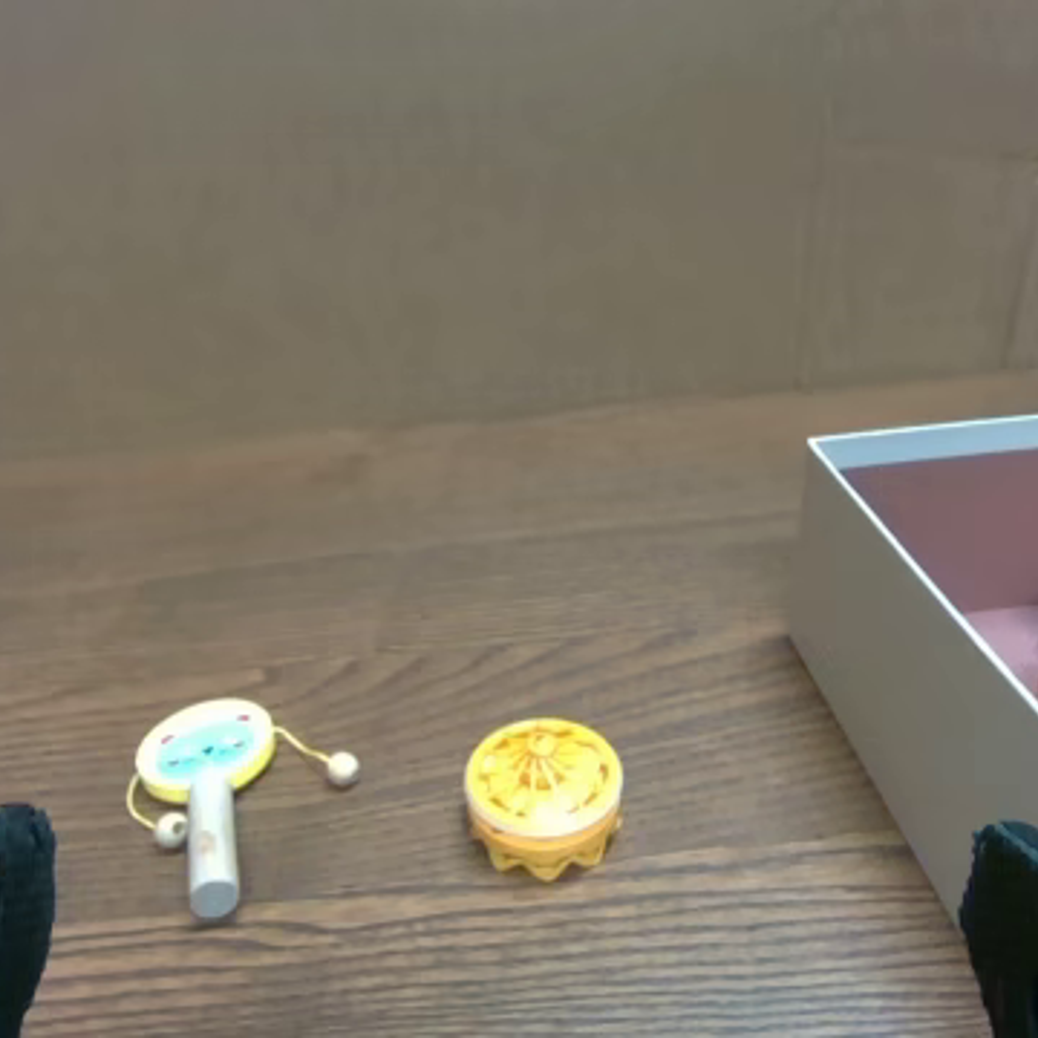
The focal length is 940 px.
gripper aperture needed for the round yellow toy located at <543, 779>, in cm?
4.8
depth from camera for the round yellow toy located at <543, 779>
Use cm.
30.5
